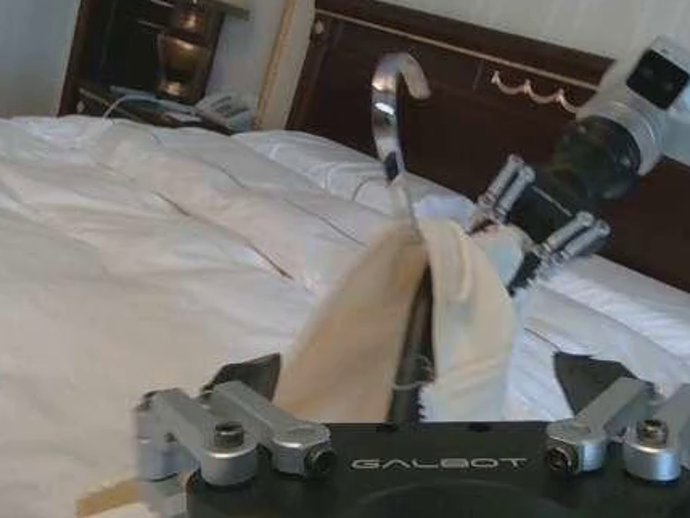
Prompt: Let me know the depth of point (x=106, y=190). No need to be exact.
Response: 1.23 m

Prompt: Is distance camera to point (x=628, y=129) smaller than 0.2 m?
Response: No

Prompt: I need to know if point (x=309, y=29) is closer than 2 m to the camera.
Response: No

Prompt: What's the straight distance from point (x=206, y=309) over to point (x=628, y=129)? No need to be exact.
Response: 0.57 m

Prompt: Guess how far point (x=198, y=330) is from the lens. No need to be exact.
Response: 0.79 m

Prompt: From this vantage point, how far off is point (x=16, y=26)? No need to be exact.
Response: 3.32 m

